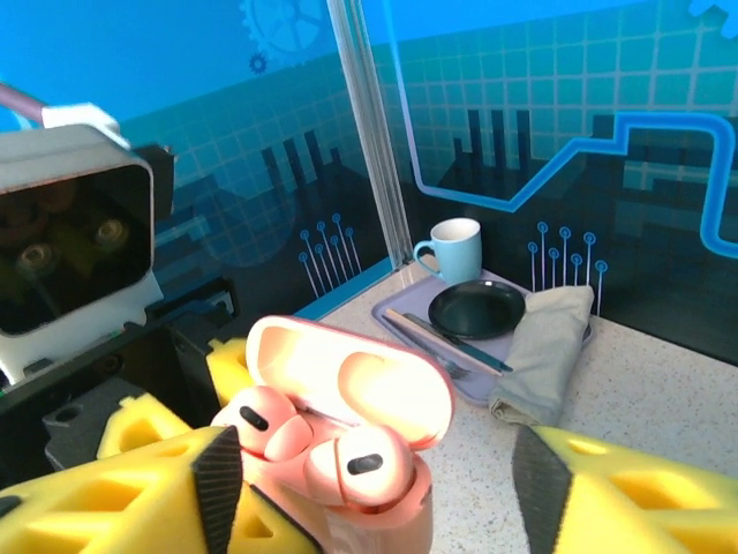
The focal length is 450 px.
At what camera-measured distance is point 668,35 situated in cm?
44.5

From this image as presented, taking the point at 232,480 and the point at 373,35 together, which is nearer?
the point at 232,480

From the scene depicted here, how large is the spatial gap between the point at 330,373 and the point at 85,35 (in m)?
0.67

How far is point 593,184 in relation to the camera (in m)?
0.58

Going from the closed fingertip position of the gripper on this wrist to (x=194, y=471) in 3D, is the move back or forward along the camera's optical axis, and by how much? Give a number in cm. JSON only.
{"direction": "back", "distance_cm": 2.1}

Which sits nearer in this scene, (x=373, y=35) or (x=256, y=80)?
(x=256, y=80)

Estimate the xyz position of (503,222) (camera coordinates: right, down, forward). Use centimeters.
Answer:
(21.6, -9.7, 73.5)

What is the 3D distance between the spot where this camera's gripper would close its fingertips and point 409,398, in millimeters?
13

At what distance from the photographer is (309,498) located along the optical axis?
94mm

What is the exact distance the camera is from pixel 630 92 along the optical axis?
495 mm

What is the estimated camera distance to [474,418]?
1.847 feet

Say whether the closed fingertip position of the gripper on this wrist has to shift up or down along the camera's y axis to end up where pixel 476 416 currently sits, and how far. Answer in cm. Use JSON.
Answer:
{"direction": "down", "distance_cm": 13.4}

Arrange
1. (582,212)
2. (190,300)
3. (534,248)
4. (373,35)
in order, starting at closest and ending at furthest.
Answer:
1. (190,300)
2. (582,212)
3. (534,248)
4. (373,35)

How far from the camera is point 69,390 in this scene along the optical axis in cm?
12.7

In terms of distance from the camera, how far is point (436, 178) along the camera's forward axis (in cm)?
81.2

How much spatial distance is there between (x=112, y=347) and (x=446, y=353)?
0.57 metres

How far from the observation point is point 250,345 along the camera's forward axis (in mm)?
123

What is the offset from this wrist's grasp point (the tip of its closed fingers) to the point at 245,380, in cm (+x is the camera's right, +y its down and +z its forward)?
(-3.8, -0.6, 3.8)

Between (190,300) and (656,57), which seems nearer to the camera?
(190,300)

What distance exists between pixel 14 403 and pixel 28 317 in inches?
0.97

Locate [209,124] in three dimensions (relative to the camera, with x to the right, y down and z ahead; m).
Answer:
(-0.249, -0.243, 0.692)

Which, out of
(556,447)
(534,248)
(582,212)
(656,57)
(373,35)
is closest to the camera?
(556,447)

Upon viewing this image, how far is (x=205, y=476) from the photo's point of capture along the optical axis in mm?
76

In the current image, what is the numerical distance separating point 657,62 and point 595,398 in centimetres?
37.9

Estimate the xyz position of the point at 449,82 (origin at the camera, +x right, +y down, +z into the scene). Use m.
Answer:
(0.120, -0.305, 0.689)

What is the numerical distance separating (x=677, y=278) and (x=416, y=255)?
381 millimetres

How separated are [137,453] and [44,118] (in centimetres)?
11.5
